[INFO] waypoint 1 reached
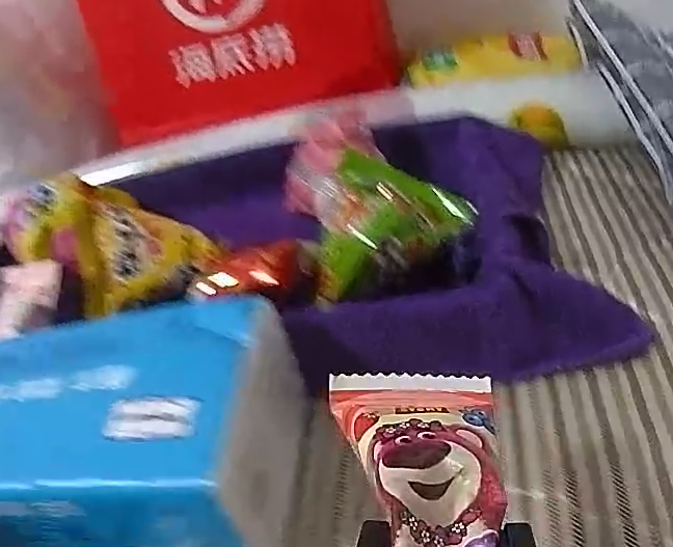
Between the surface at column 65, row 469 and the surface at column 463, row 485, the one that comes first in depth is the surface at column 463, row 485.
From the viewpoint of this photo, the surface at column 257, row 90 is 47 centimeters away.
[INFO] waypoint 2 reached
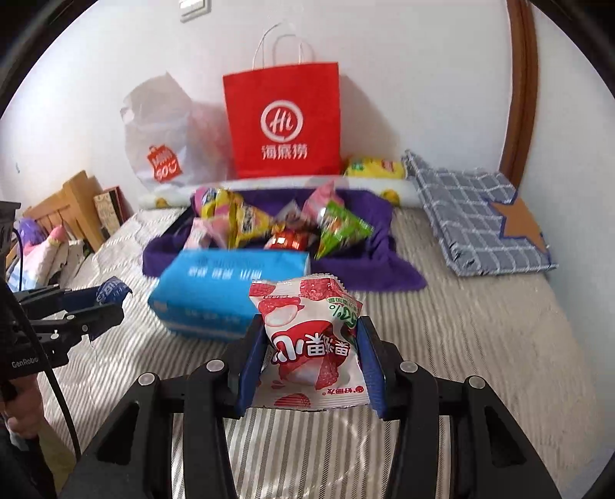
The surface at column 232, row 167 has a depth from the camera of 51 centimeters.
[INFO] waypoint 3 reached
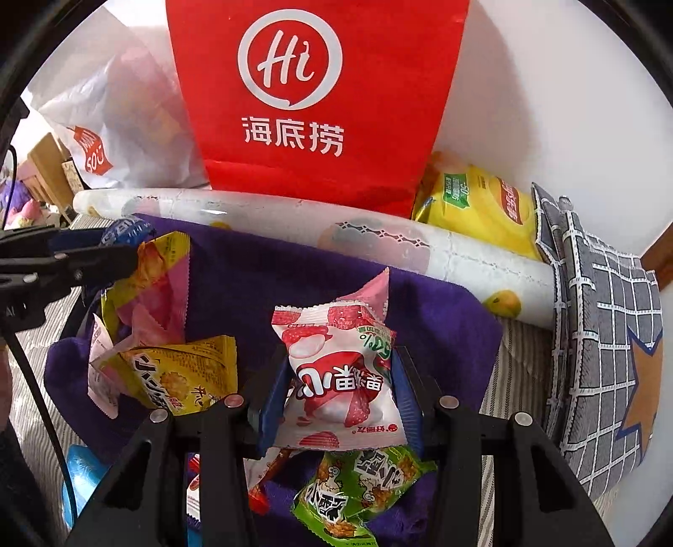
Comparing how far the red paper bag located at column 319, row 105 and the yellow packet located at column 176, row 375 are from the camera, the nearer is the yellow packet.
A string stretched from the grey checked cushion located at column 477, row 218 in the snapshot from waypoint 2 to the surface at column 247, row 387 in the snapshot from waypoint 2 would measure 42 centimeters.
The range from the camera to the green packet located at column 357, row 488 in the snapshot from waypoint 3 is 9 centimeters.
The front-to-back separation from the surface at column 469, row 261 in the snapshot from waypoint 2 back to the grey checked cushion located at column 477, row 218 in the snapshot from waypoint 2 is 7 centimeters.
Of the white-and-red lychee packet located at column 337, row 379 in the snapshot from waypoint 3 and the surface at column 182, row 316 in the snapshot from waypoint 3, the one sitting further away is the surface at column 182, row 316 in the snapshot from waypoint 3.
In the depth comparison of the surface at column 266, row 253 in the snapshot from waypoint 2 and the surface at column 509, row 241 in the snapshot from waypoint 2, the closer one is the surface at column 266, row 253 in the snapshot from waypoint 2.
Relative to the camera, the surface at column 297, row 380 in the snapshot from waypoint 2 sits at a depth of 9 centimeters.
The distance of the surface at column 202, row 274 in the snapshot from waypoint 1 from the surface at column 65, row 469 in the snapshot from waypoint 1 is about 15 centimeters.
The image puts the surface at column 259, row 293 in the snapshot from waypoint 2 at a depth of 12 centimeters.
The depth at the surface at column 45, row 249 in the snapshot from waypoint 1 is 35 centimeters.
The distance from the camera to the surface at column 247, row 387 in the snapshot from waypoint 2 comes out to 7 centimeters.
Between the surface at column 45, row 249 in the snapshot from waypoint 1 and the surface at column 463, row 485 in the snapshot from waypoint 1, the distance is 32 centimeters.
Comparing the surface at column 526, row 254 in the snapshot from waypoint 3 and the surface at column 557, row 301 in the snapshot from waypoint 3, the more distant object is the surface at column 526, row 254 in the snapshot from waypoint 3.
